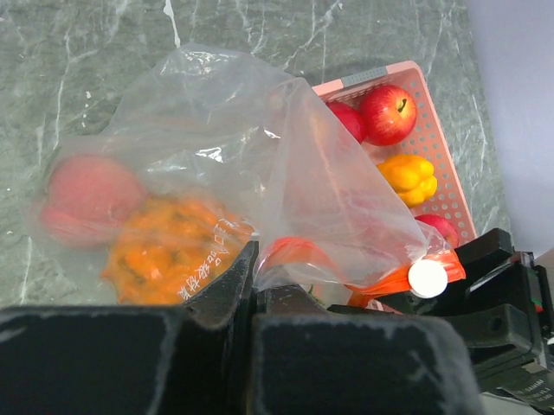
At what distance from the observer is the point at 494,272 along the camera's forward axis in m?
0.213

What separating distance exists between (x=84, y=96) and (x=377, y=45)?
43.1 centimetres

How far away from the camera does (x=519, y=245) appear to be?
714 millimetres

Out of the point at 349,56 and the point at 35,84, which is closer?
the point at 35,84

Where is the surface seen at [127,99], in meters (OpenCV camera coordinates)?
(-0.152, -0.113, 0.344)

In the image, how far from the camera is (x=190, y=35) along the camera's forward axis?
38.4cm

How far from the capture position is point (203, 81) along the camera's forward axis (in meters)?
0.380

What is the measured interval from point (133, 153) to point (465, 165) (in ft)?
1.851

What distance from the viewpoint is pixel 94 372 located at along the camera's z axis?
31mm

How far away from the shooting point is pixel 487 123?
670mm

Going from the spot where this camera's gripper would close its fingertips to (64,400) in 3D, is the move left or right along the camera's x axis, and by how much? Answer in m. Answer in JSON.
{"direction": "left", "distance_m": 0.020}

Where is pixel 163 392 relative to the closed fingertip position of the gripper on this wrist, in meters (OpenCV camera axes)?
(-0.013, 0.000, -0.115)

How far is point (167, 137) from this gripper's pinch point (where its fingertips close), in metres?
0.249

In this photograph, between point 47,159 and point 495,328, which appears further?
point 47,159

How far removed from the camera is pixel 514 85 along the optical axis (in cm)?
66.7

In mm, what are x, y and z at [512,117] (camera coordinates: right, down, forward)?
(480, -189, 682)

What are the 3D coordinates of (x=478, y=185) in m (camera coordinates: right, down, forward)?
(0.381, -0.046, 0.633)

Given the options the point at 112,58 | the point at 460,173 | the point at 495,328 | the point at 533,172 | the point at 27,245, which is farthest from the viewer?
the point at 533,172

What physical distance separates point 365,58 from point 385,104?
0.430ft

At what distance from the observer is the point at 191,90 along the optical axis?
37.3 centimetres

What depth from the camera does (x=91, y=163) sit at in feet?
1.032

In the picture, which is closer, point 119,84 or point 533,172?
point 119,84

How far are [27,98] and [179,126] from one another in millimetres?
135

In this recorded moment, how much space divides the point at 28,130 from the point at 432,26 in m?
0.647

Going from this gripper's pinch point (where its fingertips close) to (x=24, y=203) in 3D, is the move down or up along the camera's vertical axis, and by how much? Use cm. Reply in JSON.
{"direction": "up", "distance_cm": 2.4}

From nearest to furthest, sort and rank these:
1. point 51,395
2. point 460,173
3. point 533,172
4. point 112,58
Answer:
point 51,395
point 112,58
point 460,173
point 533,172

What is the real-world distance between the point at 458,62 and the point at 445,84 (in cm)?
7.0
